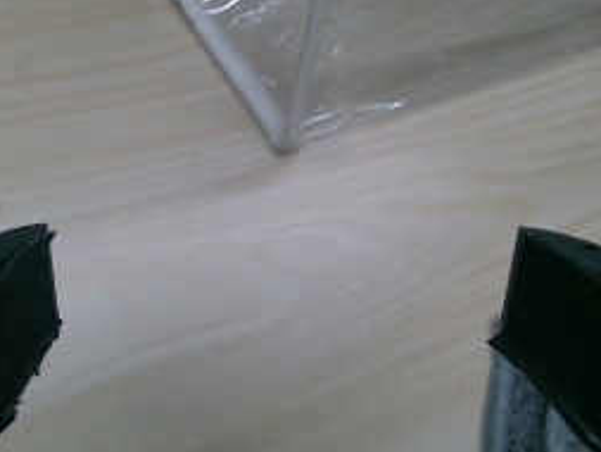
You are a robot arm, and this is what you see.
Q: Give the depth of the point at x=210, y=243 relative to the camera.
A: About 8 inches.
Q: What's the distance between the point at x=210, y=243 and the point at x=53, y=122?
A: About 4 inches.
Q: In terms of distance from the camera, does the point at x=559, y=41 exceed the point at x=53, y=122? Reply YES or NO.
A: YES.
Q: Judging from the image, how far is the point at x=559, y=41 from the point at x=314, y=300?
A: About 8 inches.
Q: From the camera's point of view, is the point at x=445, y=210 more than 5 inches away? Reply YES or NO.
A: YES.
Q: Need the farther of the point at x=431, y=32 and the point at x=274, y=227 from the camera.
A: The point at x=431, y=32.
